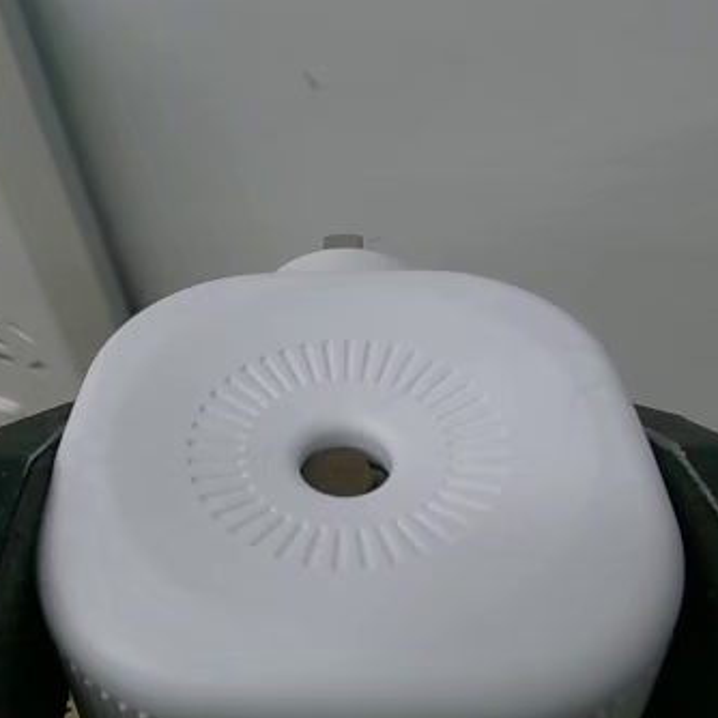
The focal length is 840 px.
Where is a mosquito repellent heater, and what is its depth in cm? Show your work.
Position in the image: (362, 544)
Edge pixels: (41, 552), (680, 552)
Size in the image = 680 - 41 = 639 px
Physical size ≈ 5.3 cm
Distance from the camera = focal length · physical size / size in the image = 840 · 5.3 / 639 = 7.0 cm
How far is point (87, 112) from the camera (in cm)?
22.9
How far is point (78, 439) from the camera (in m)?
0.079
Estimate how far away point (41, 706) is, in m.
0.072
